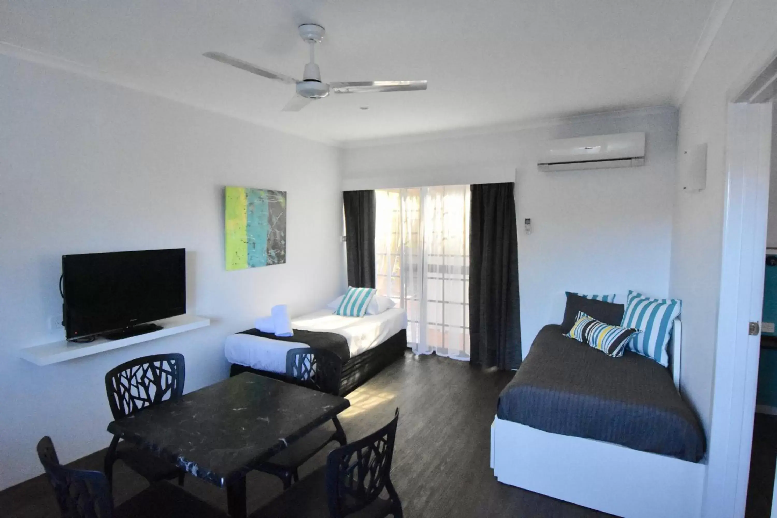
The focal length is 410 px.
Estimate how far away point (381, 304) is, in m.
4.680
